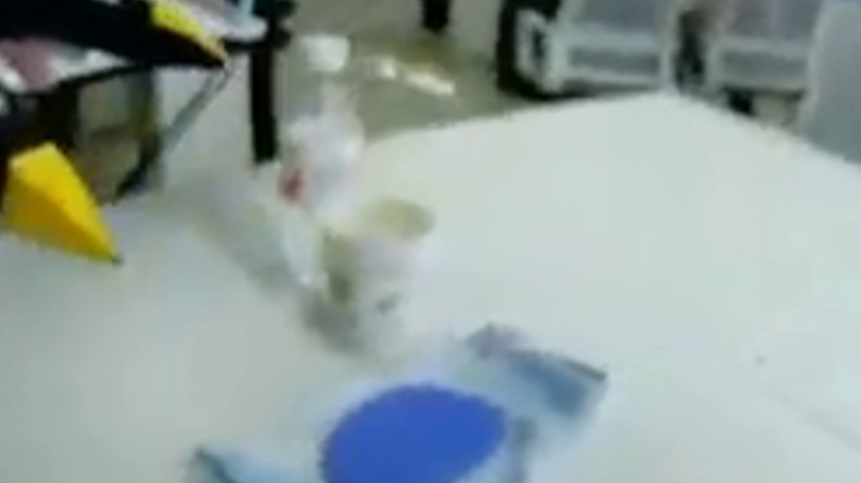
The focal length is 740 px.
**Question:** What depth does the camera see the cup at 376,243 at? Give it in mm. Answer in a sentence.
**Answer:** Measured from the camera, the cup at 376,243 is 432 mm away.

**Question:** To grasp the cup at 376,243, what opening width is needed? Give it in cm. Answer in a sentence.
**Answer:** To fit around the cup at 376,243, the fingers should spread 5.9 cm.

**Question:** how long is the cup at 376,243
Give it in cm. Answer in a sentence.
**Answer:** In the real world, the longest dimension of the cup at 376,243 is about 9.5 cm.

